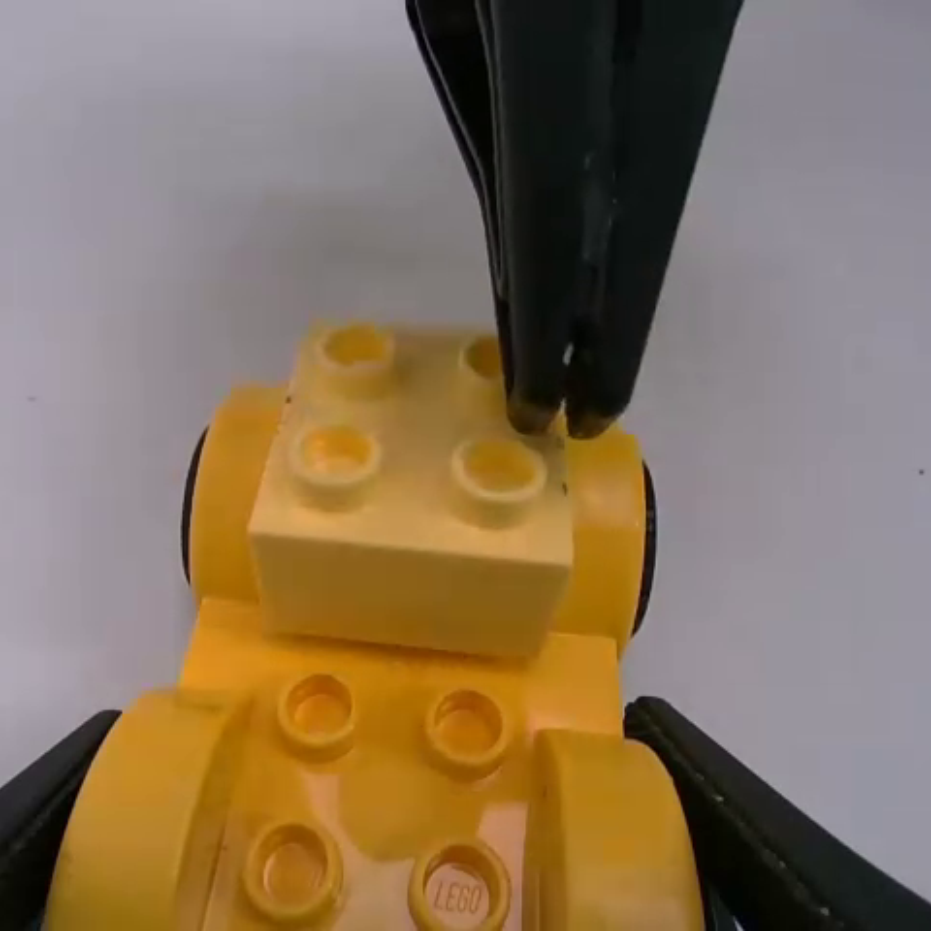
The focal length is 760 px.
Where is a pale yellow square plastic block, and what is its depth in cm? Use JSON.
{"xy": [404, 594], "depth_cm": 8.1}
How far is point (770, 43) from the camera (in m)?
0.246
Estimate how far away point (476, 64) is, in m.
0.098
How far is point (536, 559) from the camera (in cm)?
7.6
